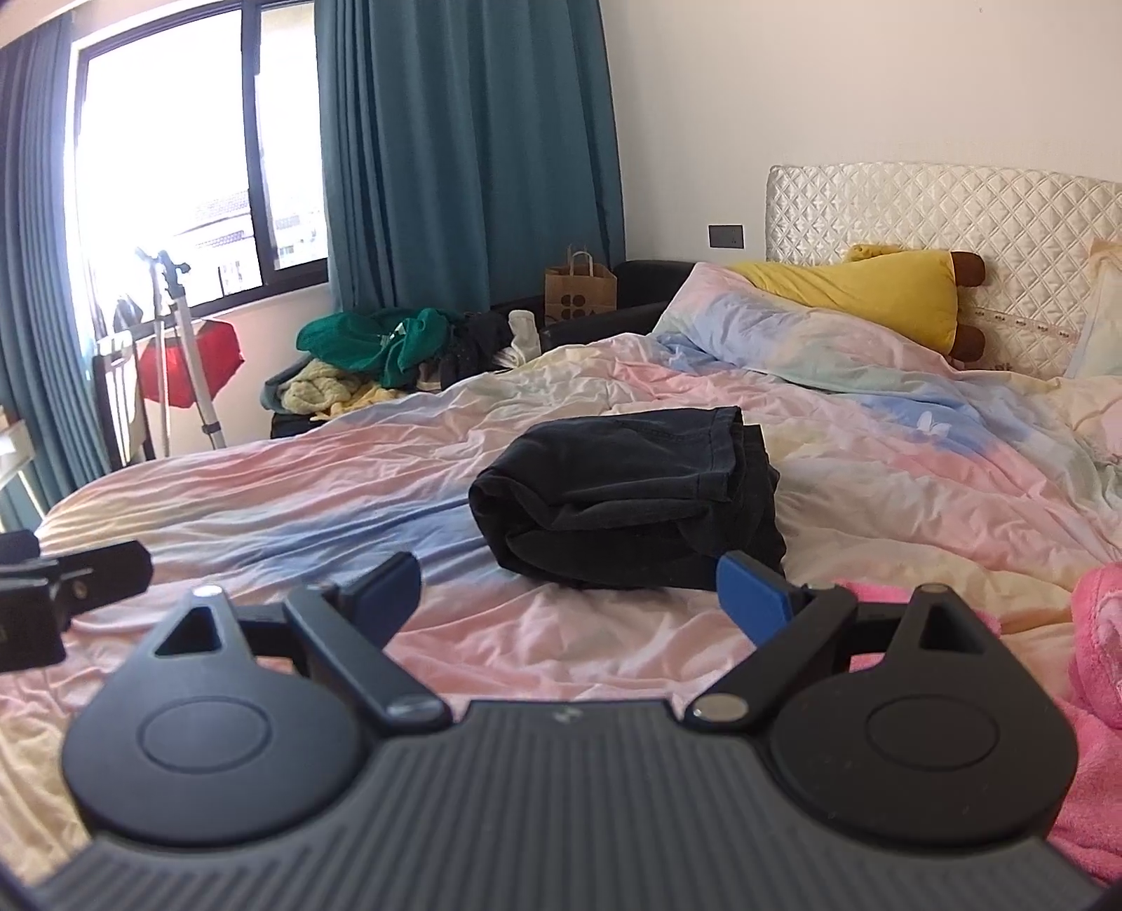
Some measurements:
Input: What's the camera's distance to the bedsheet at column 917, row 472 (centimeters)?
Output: 54.1
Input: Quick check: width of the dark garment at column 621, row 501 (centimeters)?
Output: 28.3
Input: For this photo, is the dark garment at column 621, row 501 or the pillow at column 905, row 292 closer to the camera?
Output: dark garment
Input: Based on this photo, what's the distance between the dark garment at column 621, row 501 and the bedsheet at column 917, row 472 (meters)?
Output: 0.394
